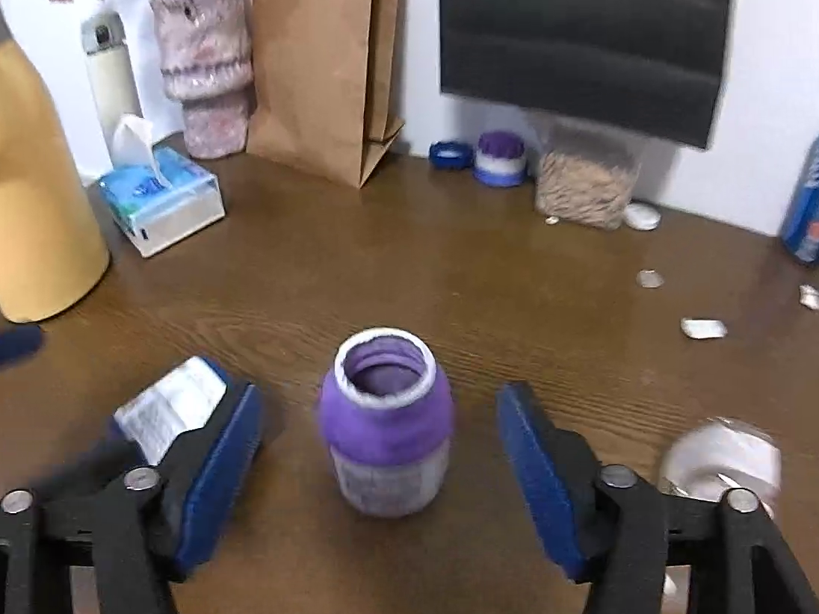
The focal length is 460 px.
If a plate must go to the left of both the yellow jug and the upright purple cup in the image, which one must it go beside, the upright purple cup or the yellow jug? Format: JSON
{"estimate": "the yellow jug"}
If a scanner read the photo column by column starting from the right, which would it reach first: the upright purple cup or the yellow jug? Format: JSON
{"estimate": "the upright purple cup"}
If the two objects were slid sideways until they lined up along the camera's line of sight, which would block the other from view, the yellow jug or the upright purple cup? Format: JSON
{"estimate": "the upright purple cup"}
